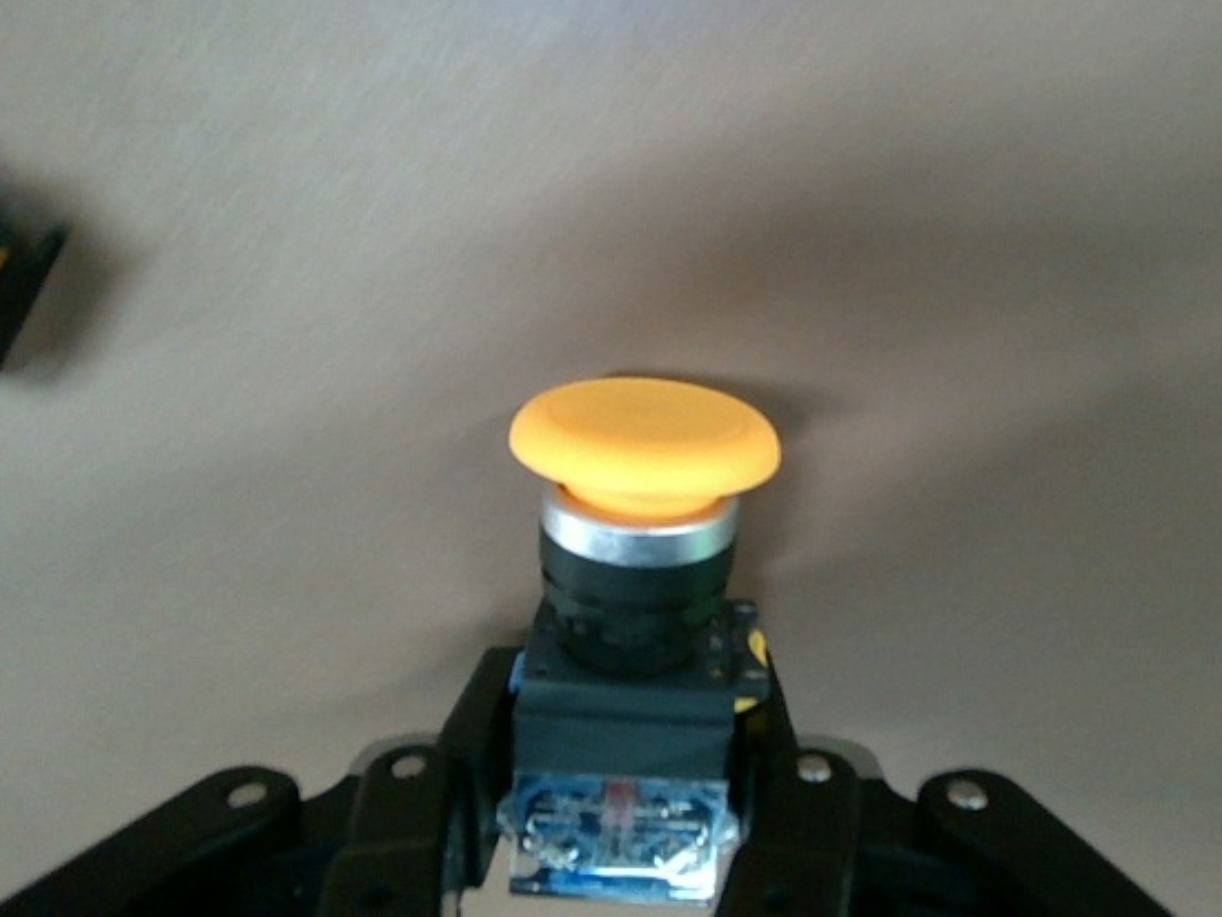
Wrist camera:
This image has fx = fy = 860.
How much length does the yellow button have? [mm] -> 39mm
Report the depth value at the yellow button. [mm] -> 121mm
